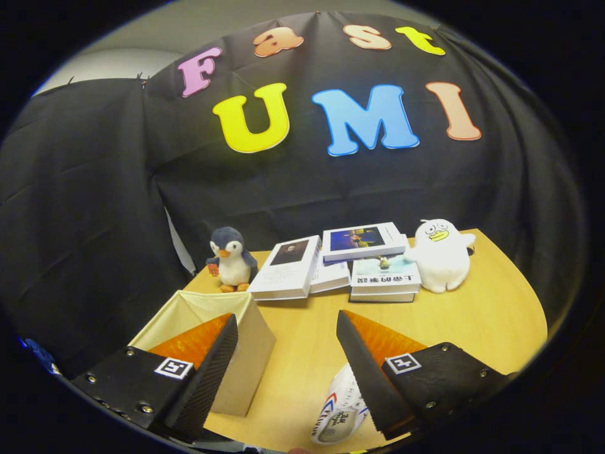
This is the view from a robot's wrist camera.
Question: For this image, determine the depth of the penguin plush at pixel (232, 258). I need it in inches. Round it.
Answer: Depth: 23 in.

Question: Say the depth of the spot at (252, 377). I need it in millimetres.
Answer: 266 mm from the camera.

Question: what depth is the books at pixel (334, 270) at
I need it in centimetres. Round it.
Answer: It's about 51 cm away.

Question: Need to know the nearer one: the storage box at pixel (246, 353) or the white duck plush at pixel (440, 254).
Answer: The storage box is nearer the lens.

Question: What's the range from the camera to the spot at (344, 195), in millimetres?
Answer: I'd say 768 mm.

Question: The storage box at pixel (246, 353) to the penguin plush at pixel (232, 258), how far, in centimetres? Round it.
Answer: approx 36 cm

